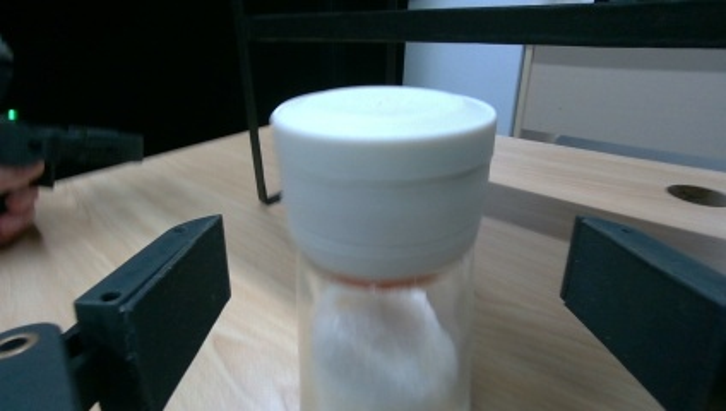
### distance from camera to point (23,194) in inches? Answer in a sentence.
I'd say 12.5 inches.

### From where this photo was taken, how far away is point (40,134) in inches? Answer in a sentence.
I'd say 11.7 inches.

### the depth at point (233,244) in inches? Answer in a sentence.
The depth is 13.1 inches.

